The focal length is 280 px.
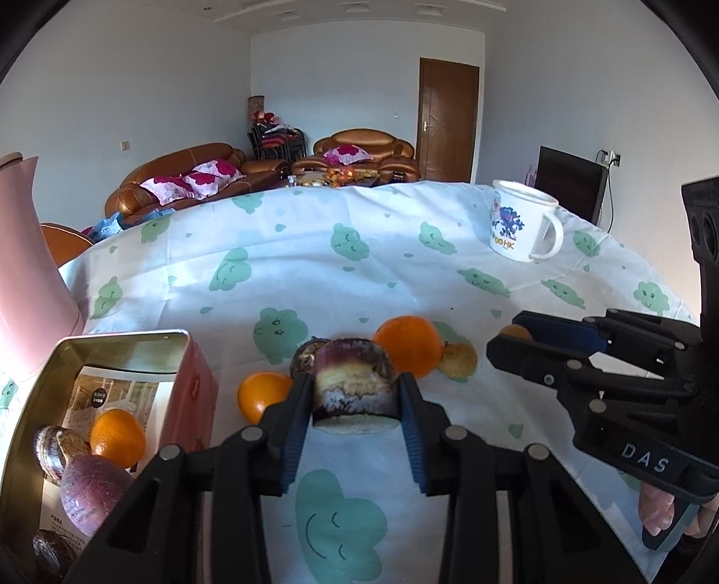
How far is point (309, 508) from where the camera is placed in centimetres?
10.8

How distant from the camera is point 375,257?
0.329 m

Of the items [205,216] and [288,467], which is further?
[205,216]

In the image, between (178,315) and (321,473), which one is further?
(178,315)

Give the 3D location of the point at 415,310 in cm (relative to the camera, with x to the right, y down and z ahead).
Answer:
(4.9, 1.6, 24.5)

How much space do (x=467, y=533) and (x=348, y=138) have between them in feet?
13.055

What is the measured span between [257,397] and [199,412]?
40mm

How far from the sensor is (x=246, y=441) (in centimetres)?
7.0

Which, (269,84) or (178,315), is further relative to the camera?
(269,84)

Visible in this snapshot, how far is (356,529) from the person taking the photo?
0.328 ft

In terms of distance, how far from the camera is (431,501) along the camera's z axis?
0.112m

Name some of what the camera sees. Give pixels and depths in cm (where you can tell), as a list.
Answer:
- open pink tin (197, 390): 13.5 cm
- dark purple fruit (354, 386): 10.1 cm
- orange (117, 437)
- shrivelled dark fruit (303, 358): 16.3 cm

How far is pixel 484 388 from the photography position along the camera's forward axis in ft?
0.572

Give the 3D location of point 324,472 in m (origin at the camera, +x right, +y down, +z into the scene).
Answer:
(-0.018, 0.096, 0.127)

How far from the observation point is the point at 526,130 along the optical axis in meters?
2.212

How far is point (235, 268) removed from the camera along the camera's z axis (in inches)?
11.49

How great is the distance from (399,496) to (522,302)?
229 mm

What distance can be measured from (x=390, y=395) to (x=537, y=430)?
0.124 m
